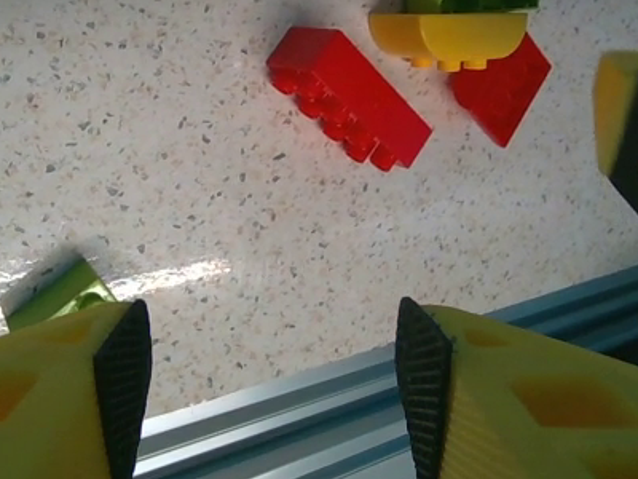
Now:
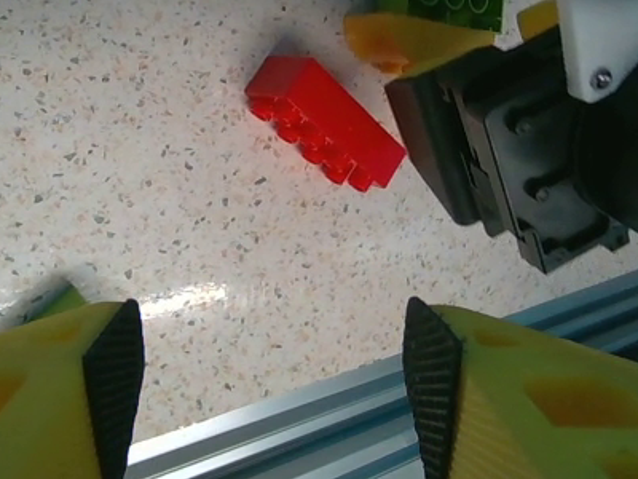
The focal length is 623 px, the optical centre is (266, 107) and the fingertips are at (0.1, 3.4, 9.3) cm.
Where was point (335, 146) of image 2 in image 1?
[359, 123]
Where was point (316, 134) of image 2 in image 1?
[340, 110]
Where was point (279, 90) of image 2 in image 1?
[303, 62]
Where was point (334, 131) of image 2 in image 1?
[358, 108]
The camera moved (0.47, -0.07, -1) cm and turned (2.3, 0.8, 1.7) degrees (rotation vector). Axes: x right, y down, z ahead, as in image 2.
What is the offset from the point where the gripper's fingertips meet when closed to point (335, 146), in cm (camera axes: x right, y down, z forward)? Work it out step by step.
Match in image 1: (359, 123)
Lens distortion: small
Without the rotation = (359, 123) rotated by (-2.3, -0.8, -1.7) degrees = (351, 145)
Disparity in x = 351 - 335 = 16 px
Pixels from centre = 351 - 266 = 85 px
Depth = (focal length * move right - pixels from centre * move ahead) / disparity = (623 * 0.47 - 85 * (-1)) / 16 = (292.81 - (-85)) / 16 = 377.81 / 16 = 23.6 cm
Right of the camera = (x - centre x) * depth / focal length = (335 - 266) * 23.6 / 623 = 2.6 cm
Down from the camera = (y - centre y) * depth / focal length = (146 - 107) * 23.6 / 623 = 1.5 cm
From the fingertips = (right, down, depth) - fingertips = (2.6, 1.5, 23.6) - (0.1, 3.4, 9.3) = (2.5, -1.9, 14.3) cm
Between the fingers? no
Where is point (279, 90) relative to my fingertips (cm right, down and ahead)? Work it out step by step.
Match in image 1: (303, 62)
Lens distortion: small
Without the rotation = (303, 62) rotated by (-2.3, -0.8, -1.7) degrees = (293, 86)
Disparity in x = 293 - 279 = 14 px
Pixels from centre = 293 - 266 = 27 px
Depth = (focal length * move right - pixels from centre * move ahead) / disparity = (623 * 0.47 - 27 * (-1)) / 14 = (292.81 - (-27)) / 14 = 319.81 / 14 = 22.8 cm
Right of the camera = (x - centre x) * depth / focal length = (279 - 266) * 22.8 / 623 = 0.5 cm
Down from the camera = (y - centre y) * depth / focal length = (90 - 107) * 22.8 / 623 = -0.6 cm
From the fingertips = (right, down, depth) - fingertips = (0.5, -0.6, 22.8) - (0.1, 3.4, 9.3) = (0.4, -4.0, 13.5) cm
Between the fingers? no
